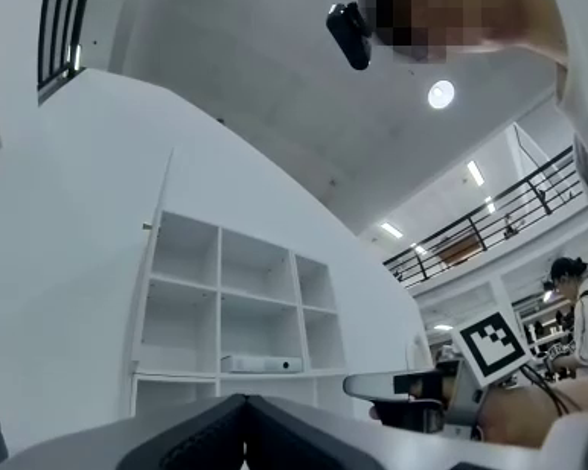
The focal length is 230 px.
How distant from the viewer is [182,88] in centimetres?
405.4

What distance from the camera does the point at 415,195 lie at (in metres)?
5.843

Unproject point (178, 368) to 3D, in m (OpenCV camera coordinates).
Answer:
(-0.446, 0.528, 0.735)

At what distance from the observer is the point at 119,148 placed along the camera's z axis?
1.192 meters

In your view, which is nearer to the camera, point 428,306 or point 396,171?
point 428,306

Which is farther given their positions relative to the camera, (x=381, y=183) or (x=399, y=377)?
(x=381, y=183)

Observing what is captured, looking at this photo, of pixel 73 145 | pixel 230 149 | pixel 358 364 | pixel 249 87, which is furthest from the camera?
pixel 249 87

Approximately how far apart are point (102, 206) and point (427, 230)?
865.5cm

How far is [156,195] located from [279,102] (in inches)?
173.55

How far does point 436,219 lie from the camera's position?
7.255 m

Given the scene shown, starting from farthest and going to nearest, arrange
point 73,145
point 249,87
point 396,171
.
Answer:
point 396,171 → point 249,87 → point 73,145

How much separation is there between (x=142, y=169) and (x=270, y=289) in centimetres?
105.8

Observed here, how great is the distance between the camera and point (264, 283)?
1.301m

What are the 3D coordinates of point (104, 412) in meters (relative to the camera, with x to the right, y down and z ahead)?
(-0.648, 0.610, 0.473)

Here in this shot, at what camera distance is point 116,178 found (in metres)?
1.062

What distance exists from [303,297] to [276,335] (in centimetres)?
35.7

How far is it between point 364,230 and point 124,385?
6732 millimetres

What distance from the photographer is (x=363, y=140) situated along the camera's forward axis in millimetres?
5614

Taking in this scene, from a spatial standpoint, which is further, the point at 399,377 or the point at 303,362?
the point at 303,362

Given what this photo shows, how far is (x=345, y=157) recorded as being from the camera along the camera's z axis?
19.499 feet

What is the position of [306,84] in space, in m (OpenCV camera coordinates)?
(0.358, -3.042, 4.515)

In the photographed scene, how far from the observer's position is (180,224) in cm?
93.3

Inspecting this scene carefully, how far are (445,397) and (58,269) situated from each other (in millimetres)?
1199
